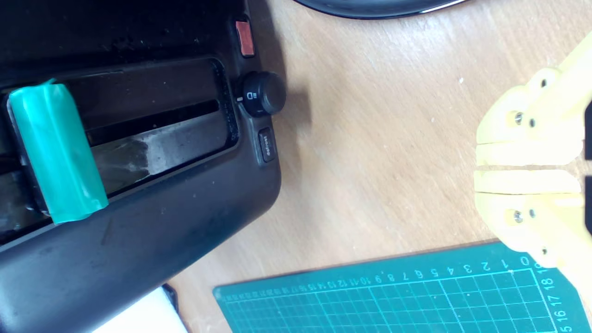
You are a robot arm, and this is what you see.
[INFO] measured depth of point (x=459, y=193): 27.3 centimeters.
[INFO] point (x=510, y=29) vs point (x=21, y=54) closest: Point (x=21, y=54).
[INFO] depth order point (x=165, y=165) vs point (x=309, y=235) - farther: Point (x=309, y=235).
[INFO] point (x=388, y=226) or point (x=173, y=27) farther away: Point (x=388, y=226).
[INFO] 3D dist point (x=21, y=54) to point (x=510, y=29): 27.9 centimeters.
[INFO] straight-line distance point (x=388, y=226) to point (x=459, y=193): 7.0 centimeters.
